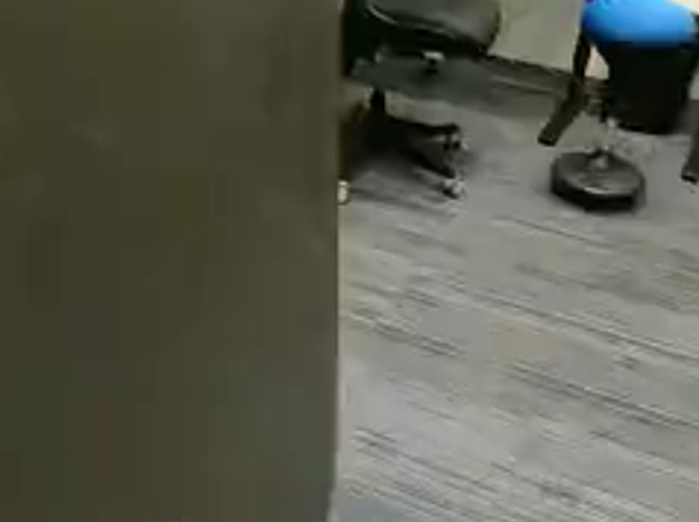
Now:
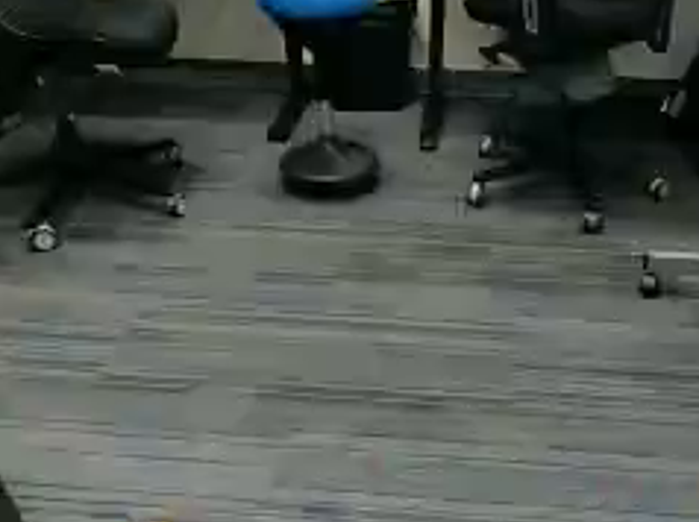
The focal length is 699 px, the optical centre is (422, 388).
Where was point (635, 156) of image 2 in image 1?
out of view
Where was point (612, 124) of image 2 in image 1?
out of view
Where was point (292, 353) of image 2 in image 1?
[544, 346]
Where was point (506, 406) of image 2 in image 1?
out of view
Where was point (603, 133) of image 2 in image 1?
out of view
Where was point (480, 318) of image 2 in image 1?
out of view
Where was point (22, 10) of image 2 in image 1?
out of view
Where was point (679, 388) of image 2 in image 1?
out of view
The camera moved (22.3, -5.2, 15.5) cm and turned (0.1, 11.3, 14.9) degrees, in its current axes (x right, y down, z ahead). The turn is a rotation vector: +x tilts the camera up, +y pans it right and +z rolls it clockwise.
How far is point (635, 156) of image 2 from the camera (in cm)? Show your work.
In image 1: out of view, so can't triangulate
Depth ≈ 246.9 cm
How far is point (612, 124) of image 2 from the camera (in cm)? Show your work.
In image 1: out of view, so can't triangulate
Depth ≈ 269.3 cm
